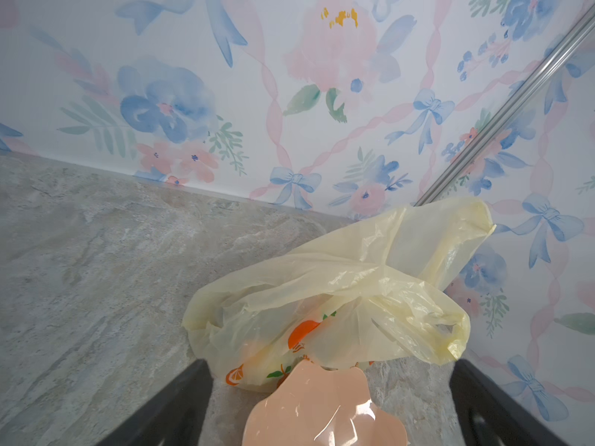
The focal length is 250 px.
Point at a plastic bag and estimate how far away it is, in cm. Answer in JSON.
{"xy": [345, 302], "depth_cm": 30.4}
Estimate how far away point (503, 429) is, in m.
0.066
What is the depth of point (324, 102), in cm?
56.1
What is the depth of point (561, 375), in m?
0.606
